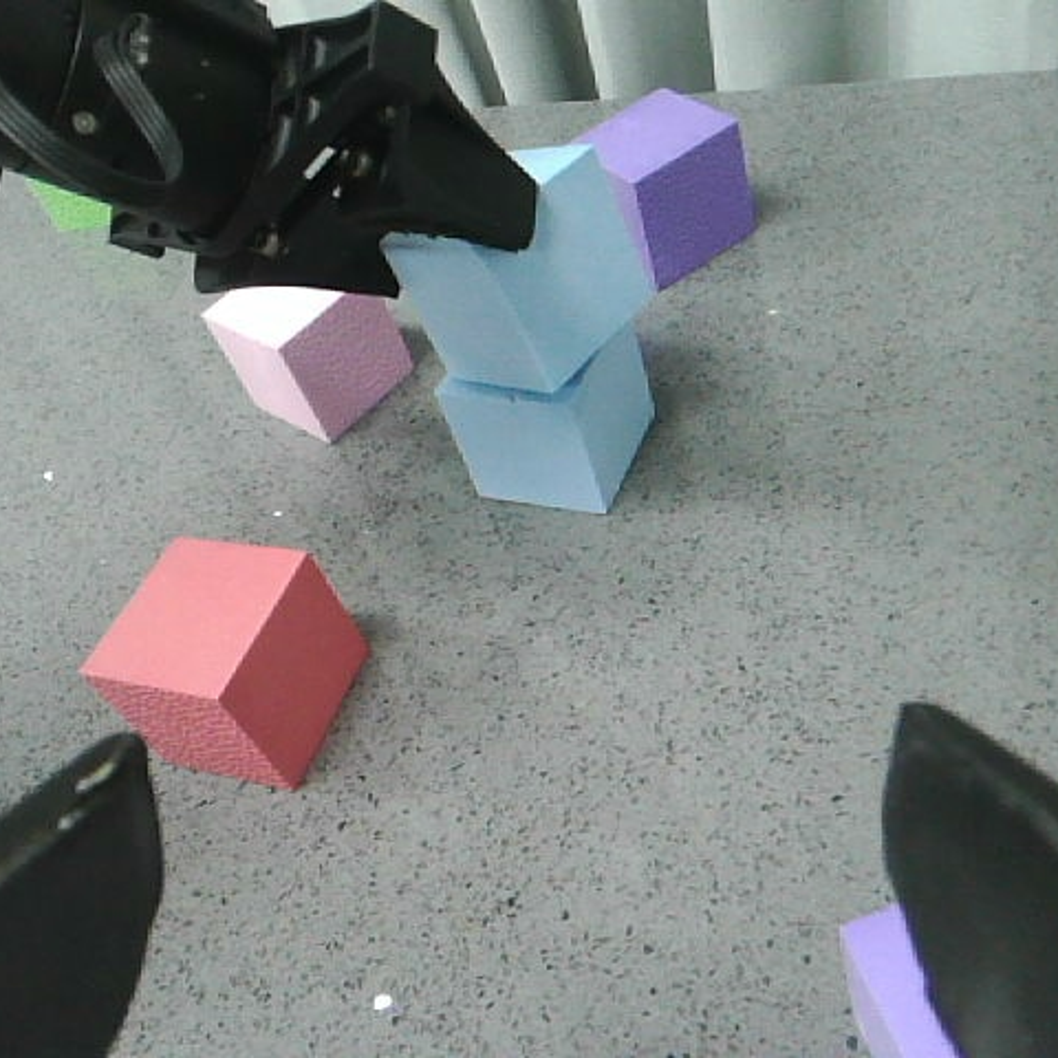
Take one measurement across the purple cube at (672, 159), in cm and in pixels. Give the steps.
Physical span ≈ 8.2 cm
Opposite edges: (640, 99), (720, 249)
Apparent span = √((720 - 640)² + (249 - 99)²) = 170 px
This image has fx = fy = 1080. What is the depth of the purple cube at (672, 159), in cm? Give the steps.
Depth = focal length · physical span / apparent span = 1080 · 8.2 / 170 = 52.1 cm
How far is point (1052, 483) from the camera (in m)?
0.383
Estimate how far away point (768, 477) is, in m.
0.422
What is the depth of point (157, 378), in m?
0.596
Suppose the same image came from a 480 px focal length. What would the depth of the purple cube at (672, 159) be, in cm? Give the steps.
Depth = focal length · physical span / apparent span = 480 · 8.2 / 170 = 23.2 cm
